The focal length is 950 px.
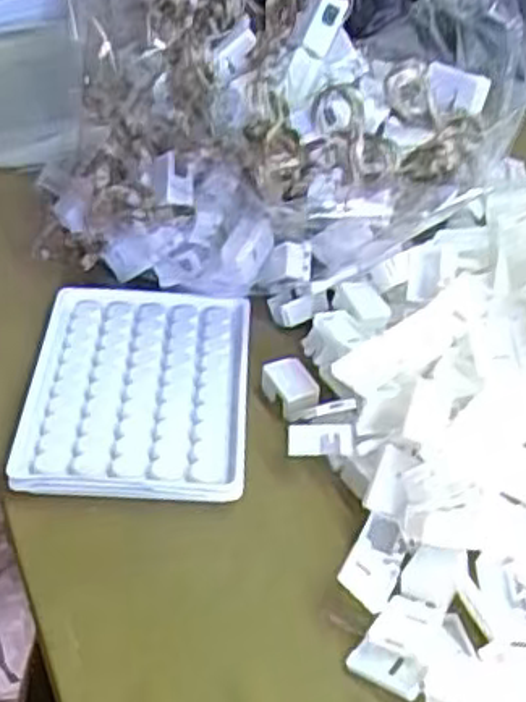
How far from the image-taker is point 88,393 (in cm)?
41.0

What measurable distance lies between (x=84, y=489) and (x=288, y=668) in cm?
10.9

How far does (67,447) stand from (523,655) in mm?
192

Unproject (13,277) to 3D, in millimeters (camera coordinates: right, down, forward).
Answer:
(-130, -38, 492)

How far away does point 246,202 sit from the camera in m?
0.43

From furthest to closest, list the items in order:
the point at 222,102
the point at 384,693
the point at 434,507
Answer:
the point at 222,102 > the point at 434,507 > the point at 384,693

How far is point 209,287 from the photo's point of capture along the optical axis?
45.8cm

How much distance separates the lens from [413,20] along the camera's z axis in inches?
18.20

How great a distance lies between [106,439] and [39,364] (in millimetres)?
55

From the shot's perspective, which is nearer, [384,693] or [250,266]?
[384,693]

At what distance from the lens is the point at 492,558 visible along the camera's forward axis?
1.133 feet

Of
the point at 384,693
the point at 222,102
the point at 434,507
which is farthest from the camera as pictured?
the point at 222,102

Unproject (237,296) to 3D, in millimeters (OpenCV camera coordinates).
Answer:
(-13, -26, 458)

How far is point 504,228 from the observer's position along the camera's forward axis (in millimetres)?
448

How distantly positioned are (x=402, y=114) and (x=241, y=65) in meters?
0.07

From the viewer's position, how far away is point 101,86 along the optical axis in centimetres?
44.3

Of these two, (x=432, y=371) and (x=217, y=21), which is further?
(x=217, y=21)

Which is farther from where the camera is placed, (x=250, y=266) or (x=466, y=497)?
(x=250, y=266)

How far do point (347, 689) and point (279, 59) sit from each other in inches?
11.02

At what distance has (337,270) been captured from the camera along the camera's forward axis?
1.459ft

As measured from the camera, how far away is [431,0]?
444 mm

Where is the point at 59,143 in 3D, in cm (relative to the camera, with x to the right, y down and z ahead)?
(-12.5, -12.6, 58.1)

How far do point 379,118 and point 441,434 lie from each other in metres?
0.14
